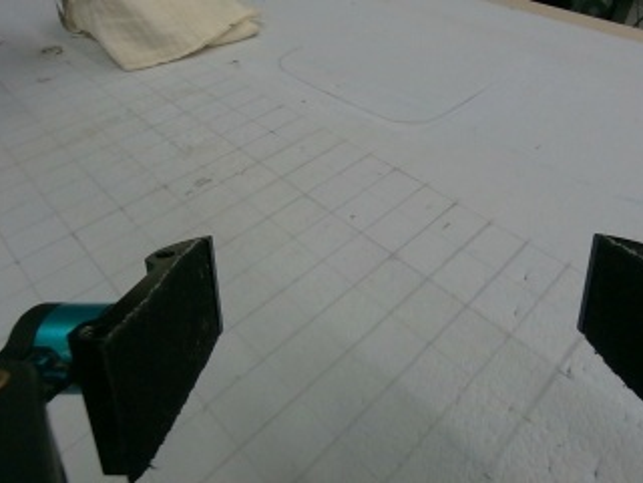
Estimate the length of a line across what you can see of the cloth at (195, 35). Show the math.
Actual size ≈ 12.3 cm
Edge pixels: (89, 35), (254, 35)
Size in pixels = 254 − 89 = 165 px
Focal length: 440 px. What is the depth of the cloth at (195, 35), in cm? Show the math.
Depth = focal length × actual size / size in pixels = 440 × 12.3 / 165 = 32.8 cm
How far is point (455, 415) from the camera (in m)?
0.142
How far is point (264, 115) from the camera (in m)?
0.275
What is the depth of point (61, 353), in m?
0.067
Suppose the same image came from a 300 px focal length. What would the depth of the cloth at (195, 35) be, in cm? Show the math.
Depth = focal length × actual size / size in pixels = 300 × 12.3 / 165 = 22.4 cm
